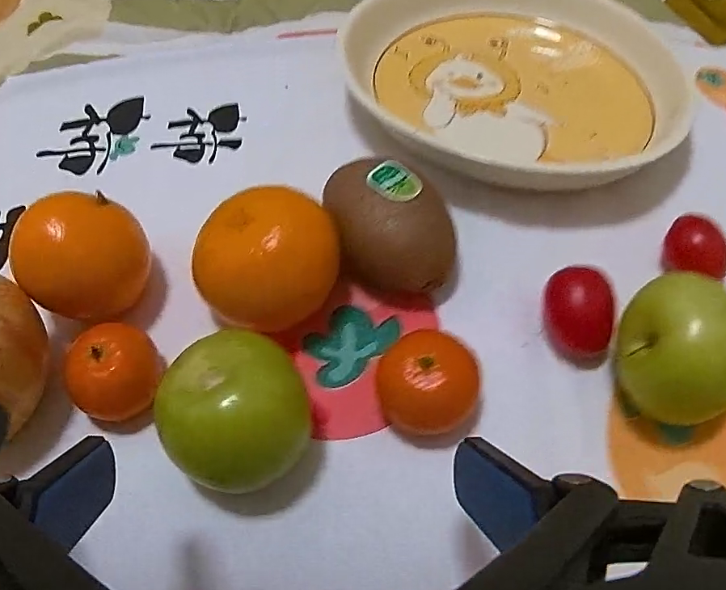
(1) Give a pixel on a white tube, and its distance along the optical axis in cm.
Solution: I can't spot any white tube.
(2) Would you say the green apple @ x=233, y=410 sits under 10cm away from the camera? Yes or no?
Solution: No.
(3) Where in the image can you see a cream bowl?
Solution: x=518, y=81
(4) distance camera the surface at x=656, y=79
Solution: The surface at x=656, y=79 lies at roughly 31.0cm from the camera.
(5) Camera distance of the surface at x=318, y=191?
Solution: The surface at x=318, y=191 appears at a camera distance of 29.0cm.
